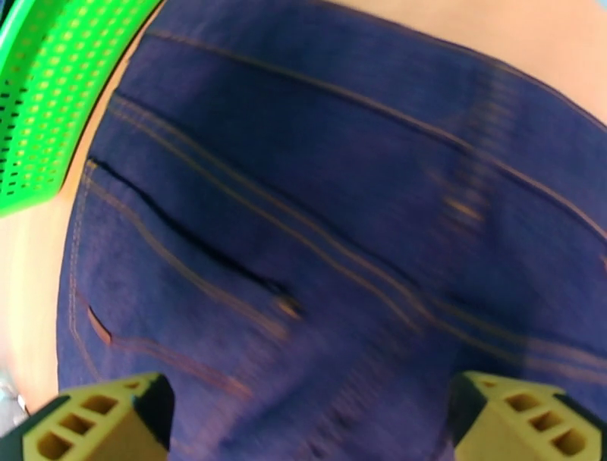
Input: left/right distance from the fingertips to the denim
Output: right 7 mm
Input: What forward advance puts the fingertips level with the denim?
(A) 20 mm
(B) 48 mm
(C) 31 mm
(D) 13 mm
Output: B
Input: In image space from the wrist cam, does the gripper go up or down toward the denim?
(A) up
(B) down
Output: A
